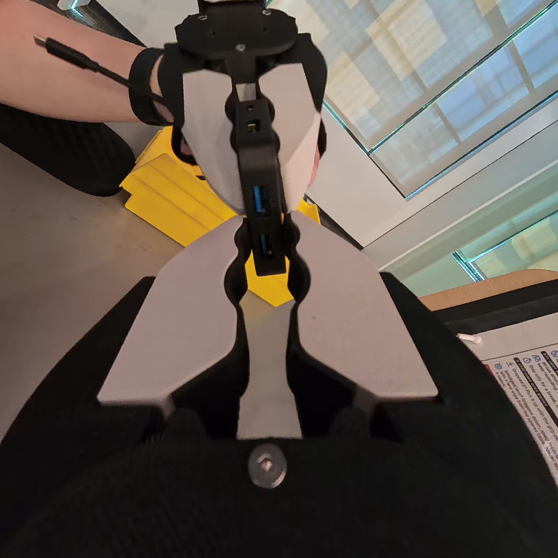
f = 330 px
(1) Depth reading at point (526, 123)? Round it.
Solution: Roughly 2.86 meters.
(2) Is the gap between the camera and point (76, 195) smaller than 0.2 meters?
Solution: no
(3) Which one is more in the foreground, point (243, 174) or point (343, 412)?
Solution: Point (343, 412) is the nearer one.
